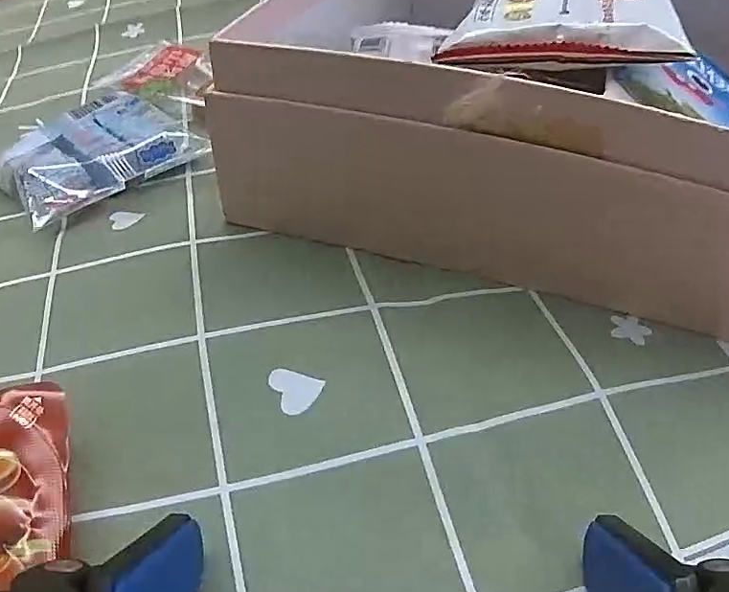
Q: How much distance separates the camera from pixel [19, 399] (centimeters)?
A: Approximately 17.0 cm.
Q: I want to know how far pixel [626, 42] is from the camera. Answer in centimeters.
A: Approximately 21.3 cm.
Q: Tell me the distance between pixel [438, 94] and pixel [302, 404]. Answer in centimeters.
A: Approximately 9.0 cm.
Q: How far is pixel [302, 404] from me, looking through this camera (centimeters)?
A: Approximately 18.5 cm.
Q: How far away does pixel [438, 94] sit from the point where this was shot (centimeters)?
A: Approximately 18.6 cm.
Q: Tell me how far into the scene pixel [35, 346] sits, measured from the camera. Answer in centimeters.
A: Approximately 20.4 cm.
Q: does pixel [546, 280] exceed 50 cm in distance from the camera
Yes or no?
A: No.
